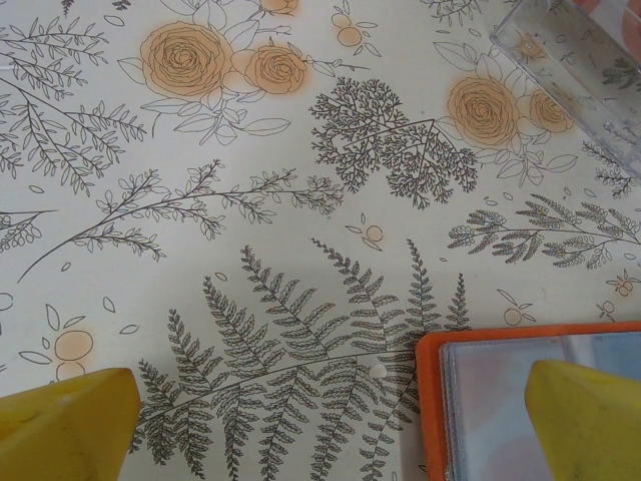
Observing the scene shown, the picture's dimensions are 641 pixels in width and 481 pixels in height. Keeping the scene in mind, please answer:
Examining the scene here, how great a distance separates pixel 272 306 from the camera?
159 mm

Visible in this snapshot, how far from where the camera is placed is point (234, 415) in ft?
0.48

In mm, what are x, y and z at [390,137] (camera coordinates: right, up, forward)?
(32, 49, 186)

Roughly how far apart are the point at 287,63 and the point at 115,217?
10.5 centimetres

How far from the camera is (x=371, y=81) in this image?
192mm

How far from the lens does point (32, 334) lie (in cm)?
14.1

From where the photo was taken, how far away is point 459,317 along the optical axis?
6.75 inches

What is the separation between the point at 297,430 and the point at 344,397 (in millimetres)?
22

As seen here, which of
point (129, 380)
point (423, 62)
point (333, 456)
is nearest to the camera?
point (129, 380)

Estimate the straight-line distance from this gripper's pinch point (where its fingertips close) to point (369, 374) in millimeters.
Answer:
70

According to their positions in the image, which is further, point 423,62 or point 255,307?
point 423,62

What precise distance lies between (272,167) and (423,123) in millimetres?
78

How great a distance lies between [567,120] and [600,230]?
0.202ft

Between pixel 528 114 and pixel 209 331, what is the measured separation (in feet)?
0.62

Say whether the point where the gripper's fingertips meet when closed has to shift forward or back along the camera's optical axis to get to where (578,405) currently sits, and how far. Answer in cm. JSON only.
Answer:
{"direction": "back", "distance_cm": 1.8}

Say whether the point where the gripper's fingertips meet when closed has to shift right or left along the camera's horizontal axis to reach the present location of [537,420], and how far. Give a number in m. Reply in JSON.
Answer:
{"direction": "right", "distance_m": 0.048}

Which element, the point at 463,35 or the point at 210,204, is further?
the point at 463,35

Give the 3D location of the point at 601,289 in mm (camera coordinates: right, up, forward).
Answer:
(135, -23, 188)

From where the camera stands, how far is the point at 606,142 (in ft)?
0.69

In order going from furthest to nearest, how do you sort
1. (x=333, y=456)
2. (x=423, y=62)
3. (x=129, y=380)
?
1. (x=423, y=62)
2. (x=333, y=456)
3. (x=129, y=380)

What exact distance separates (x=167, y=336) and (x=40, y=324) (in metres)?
0.04

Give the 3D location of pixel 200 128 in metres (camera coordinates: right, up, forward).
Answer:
(-0.054, 0.049, 0.171)

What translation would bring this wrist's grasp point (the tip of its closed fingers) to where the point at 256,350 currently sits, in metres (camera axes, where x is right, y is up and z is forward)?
(-0.028, -0.009, 0.060)

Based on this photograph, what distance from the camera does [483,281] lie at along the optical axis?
17.7 cm

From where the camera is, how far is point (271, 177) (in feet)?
0.56

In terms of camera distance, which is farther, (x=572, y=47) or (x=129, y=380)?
(x=572, y=47)

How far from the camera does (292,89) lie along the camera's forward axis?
18.3 centimetres
